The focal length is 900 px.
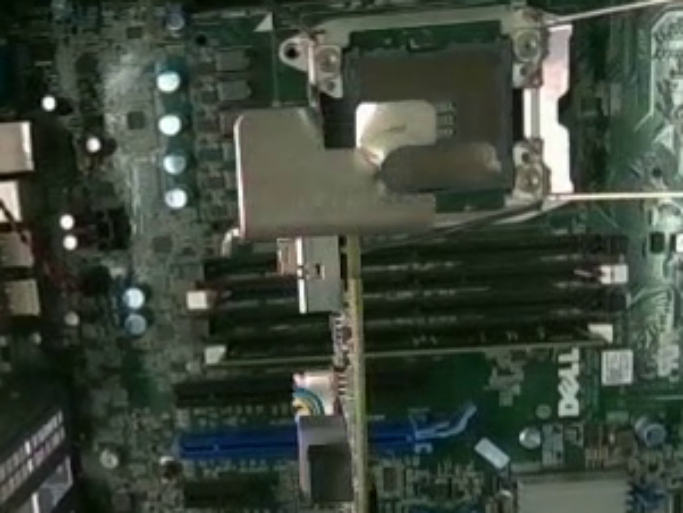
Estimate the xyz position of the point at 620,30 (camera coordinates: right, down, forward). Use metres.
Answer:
(0.097, -0.078, 0.332)

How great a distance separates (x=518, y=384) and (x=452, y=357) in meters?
0.027

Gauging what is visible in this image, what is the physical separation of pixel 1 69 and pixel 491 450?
233 millimetres

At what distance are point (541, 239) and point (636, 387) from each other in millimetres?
69

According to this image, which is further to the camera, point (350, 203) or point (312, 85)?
point (312, 85)

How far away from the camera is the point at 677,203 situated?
33.9 centimetres

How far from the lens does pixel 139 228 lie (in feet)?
1.104

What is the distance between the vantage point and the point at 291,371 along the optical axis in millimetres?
340

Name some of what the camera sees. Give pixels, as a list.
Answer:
- gpu (346, 355)

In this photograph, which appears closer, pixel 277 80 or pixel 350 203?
pixel 350 203

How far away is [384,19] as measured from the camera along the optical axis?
12.95 inches

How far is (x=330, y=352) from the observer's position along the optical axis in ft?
1.085

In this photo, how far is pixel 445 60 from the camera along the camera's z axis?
0.330 meters

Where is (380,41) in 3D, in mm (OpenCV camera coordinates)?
(13, -75, 331)

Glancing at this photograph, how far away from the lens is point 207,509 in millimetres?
347

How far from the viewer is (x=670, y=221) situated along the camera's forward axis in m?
0.340

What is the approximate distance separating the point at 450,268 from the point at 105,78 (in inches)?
5.70
